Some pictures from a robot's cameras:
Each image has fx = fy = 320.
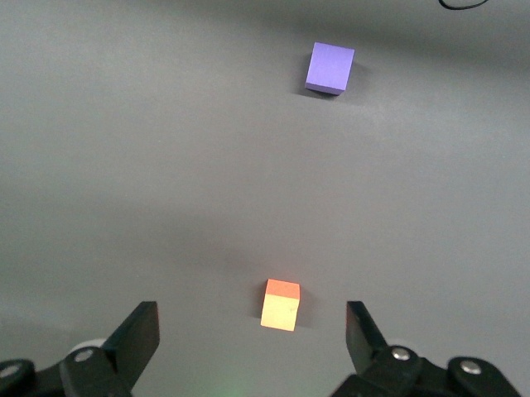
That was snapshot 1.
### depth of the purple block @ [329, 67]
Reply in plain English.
It's about 48.2 centimetres away.

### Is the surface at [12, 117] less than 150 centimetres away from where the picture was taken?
Yes

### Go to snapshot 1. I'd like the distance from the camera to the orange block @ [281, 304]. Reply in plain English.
The depth is 56.0 centimetres.

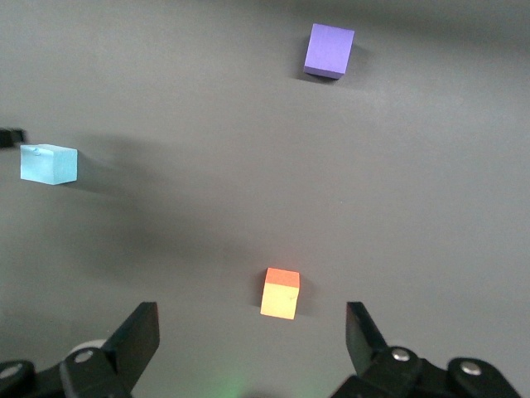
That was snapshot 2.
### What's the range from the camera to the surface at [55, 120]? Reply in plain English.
Roughly 58.3 centimetres from the viewpoint.

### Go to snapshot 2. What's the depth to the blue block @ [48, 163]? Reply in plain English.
The depth is 54.5 centimetres.

